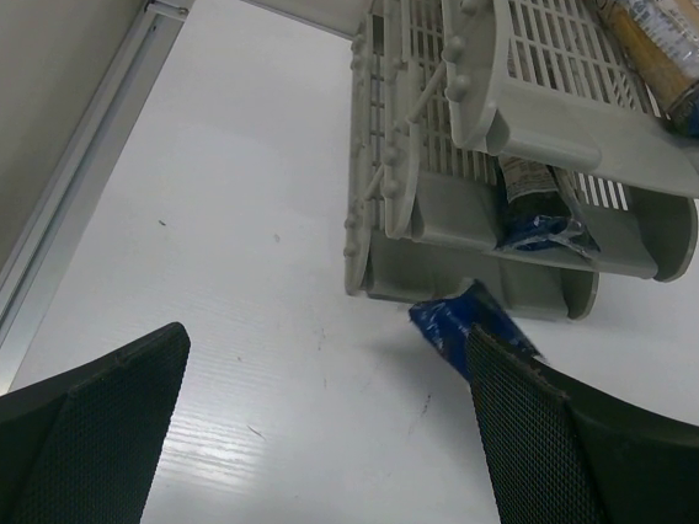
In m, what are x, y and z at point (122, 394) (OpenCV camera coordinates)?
(-0.050, 0.029, 0.104)

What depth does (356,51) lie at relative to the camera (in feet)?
1.853

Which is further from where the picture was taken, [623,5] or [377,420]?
[377,420]

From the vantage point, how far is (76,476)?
0.284 feet

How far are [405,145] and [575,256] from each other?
0.156 metres

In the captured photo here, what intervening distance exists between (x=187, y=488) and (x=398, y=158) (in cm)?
28.3

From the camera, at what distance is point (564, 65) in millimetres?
321

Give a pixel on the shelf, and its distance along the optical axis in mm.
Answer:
(420, 213), 346 mm

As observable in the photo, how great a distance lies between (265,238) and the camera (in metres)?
0.443

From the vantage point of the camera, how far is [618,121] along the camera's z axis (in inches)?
12.12

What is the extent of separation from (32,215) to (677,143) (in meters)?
0.495

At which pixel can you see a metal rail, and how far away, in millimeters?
[85,188], 430 millimeters

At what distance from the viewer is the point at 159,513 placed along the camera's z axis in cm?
32.8

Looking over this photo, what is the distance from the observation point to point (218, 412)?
0.367 metres

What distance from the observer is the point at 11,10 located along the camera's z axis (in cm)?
33.9

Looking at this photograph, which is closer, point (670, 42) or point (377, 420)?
point (670, 42)

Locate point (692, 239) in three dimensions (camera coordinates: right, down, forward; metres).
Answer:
(0.266, -0.018, 0.376)

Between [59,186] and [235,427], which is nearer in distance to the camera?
[235,427]
